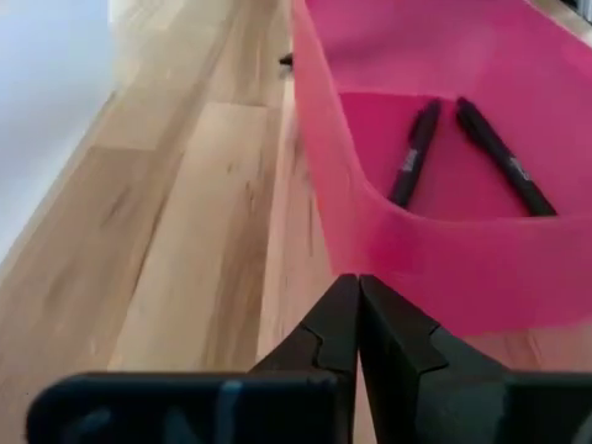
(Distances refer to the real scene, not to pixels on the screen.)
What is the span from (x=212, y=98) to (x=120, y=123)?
5.4cm

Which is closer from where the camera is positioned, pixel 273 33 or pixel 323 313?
pixel 323 313

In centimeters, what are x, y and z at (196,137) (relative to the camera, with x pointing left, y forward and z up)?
(5.1, 21.1, 4.4)

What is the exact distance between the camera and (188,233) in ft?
0.54

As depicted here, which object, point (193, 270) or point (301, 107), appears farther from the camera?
point (301, 107)

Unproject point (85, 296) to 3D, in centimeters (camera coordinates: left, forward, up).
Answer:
(7.2, 14.2, -2.6)

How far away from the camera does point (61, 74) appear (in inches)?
6.67

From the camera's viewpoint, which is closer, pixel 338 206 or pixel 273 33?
pixel 338 206

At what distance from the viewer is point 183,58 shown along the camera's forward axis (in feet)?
0.90

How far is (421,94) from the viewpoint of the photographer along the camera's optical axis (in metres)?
0.26

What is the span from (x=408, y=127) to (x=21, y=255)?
19.7 cm

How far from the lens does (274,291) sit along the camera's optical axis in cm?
14.8

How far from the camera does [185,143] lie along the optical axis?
0.680 feet

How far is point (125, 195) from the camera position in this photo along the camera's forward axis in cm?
17.8

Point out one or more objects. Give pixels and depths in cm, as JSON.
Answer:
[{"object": "pink wall", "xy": [509, 267], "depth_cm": 10.7}]

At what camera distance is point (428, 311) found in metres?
0.12

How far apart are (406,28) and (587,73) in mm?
104

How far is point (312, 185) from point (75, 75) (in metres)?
0.12
